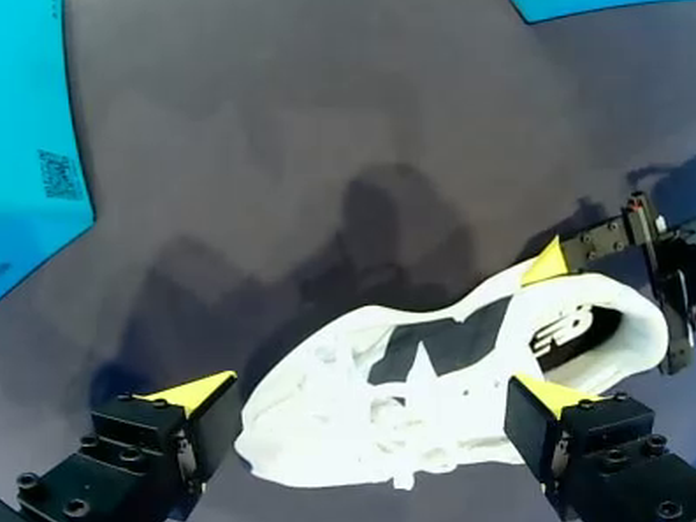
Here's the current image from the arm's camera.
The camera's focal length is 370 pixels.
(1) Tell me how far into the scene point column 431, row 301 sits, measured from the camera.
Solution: ~267 millimeters.
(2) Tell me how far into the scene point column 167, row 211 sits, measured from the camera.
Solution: ~265 millimeters.
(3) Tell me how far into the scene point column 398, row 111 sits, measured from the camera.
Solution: ~256 millimeters.
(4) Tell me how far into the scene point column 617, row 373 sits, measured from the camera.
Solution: ~176 millimeters.
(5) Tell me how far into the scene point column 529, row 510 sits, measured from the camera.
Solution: ~283 millimeters.
